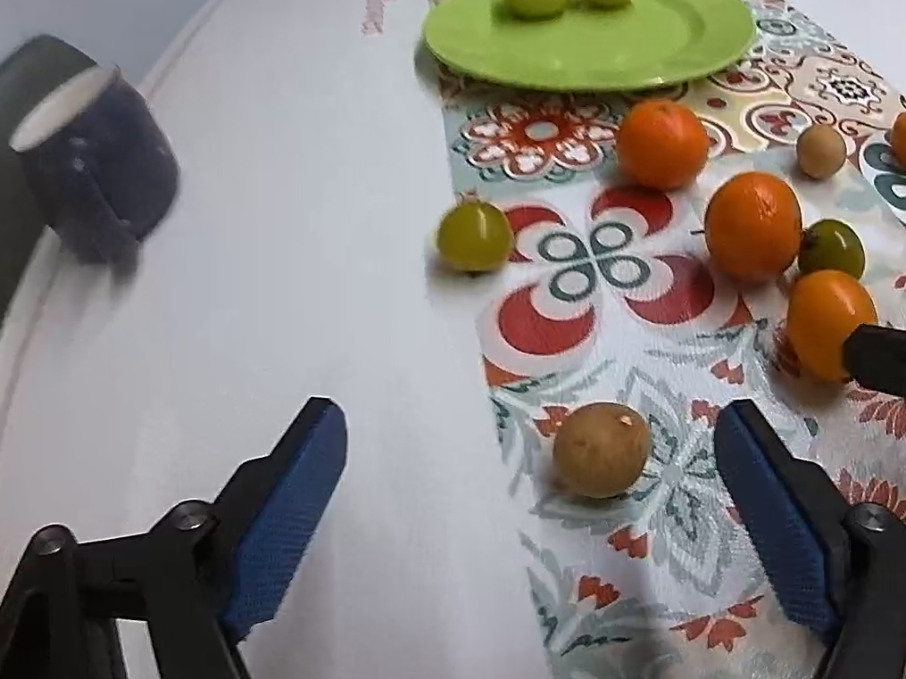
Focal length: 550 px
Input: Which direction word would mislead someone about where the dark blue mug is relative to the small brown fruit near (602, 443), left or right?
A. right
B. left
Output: A
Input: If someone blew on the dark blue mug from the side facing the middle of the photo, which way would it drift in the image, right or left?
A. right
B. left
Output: B
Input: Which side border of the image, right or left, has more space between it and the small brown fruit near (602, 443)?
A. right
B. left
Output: B
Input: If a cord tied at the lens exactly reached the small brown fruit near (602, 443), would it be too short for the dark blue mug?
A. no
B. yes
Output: B
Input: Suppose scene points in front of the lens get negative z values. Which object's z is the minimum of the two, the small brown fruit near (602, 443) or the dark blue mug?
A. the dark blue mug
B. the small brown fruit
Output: A
